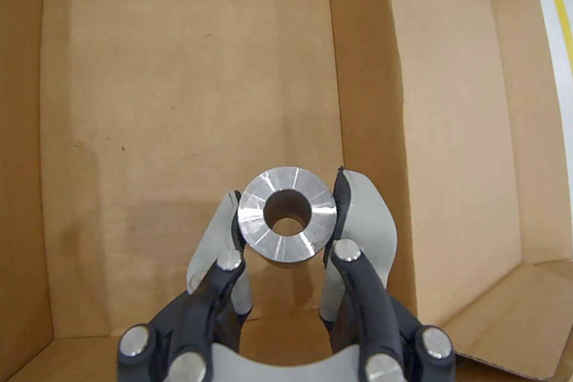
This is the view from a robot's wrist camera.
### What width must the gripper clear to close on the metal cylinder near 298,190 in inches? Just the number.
1.6

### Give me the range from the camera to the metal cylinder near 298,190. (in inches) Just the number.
4.3

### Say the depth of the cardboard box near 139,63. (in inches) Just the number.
6.8

